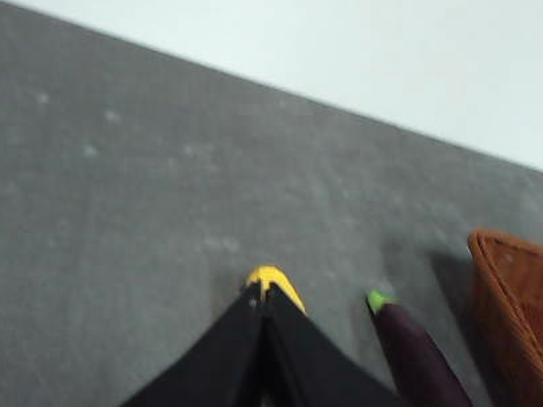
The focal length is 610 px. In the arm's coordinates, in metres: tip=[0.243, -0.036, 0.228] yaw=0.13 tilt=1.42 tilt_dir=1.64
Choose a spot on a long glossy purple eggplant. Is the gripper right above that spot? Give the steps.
Long glossy purple eggplant: at (427, 380)
Going straight down, the gripper lands: below the image
Error right in the image ≈ 0.205 m
Error up in the image ≈ 0.202 m
Image right, in the arm's axes = (cos(yaw), sin(yaw)) = (cos(0.13), sin(0.13)) = (0.992, 0.130)
Image up, in the arm's axes = (-sin(yaw), cos(yaw)) = (-0.130, 0.992)
Move = error right · image right + error up · image up = 0.205 · (0.992, 0.130) + 0.202 · (-0.130, 0.992) = (0.177, 0.227) m
Goal = tip + move = (0.243, -0.036) + (0.177, 0.227) = (0.420, 0.191) m
Length of the move = √(0.177² + 0.227²) = 0.288 m
Lined up (within 0.02 m)? 0.288 ≥ 0.02, so no
